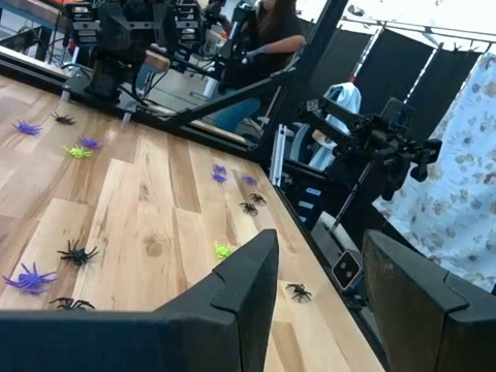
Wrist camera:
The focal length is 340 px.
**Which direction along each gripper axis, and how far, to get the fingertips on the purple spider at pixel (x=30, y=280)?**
Left by 22.5 cm; down by 10.6 cm; forward by 13.0 cm.

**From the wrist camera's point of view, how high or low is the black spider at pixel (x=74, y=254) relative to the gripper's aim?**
Down by 11.0 cm.

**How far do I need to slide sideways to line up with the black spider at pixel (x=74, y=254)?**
Left by 21.8 cm.

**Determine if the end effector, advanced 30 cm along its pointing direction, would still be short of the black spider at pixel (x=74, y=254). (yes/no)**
No.

